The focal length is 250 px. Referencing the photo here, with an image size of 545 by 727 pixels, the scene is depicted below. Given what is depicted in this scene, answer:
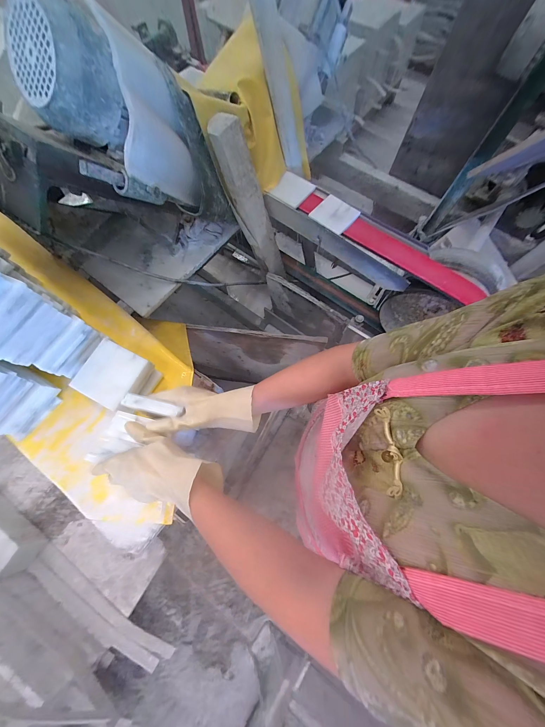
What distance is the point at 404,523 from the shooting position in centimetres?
18.1

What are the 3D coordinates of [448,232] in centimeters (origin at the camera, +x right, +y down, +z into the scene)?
(66.4, -49.4, 93.2)

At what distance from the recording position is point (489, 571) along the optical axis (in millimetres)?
140

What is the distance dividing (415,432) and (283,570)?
17.5 centimetres

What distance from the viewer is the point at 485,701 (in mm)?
125

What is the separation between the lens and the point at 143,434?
1.186ft

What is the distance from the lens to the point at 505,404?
6.85 inches

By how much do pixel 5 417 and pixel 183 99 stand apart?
0.662m

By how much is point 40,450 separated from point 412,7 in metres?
2.855

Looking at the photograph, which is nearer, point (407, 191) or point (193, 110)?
point (193, 110)

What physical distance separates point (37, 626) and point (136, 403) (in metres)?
0.923

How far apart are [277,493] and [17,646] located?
2.896 feet

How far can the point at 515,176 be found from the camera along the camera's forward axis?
2.535ft

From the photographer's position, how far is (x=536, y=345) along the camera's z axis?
0.166 m

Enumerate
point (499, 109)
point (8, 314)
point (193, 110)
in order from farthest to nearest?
point (499, 109) > point (193, 110) > point (8, 314)

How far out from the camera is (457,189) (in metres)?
0.893

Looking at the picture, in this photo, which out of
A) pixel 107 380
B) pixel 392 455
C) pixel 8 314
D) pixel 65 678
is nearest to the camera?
pixel 392 455

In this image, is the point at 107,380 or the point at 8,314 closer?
the point at 8,314

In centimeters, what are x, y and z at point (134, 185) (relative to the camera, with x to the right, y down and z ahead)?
(-24.4, -31.4, 43.5)

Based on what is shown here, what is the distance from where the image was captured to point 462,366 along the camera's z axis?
0.193 meters

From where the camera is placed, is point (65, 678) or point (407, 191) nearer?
point (65, 678)

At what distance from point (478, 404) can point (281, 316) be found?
91.8 centimetres

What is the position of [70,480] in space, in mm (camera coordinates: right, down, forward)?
(-370, 215, 452)
